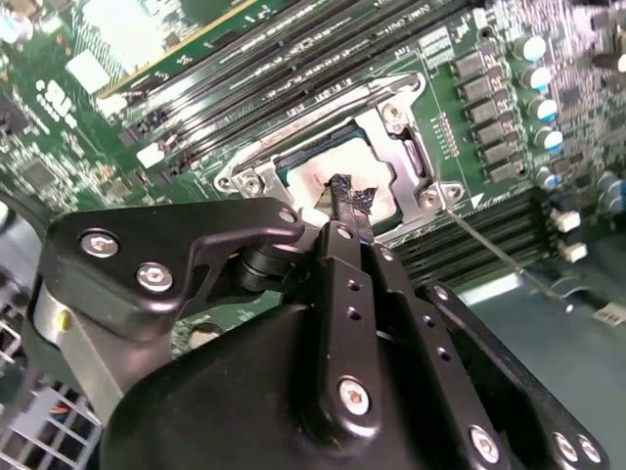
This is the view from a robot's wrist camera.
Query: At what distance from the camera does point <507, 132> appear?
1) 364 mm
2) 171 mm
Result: 2) 171 mm
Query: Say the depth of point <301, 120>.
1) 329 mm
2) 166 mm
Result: 2) 166 mm
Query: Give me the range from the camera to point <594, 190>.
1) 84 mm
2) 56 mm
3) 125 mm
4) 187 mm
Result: 4) 187 mm
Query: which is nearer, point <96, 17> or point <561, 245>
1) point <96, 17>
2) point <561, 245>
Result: 1) point <96, 17>
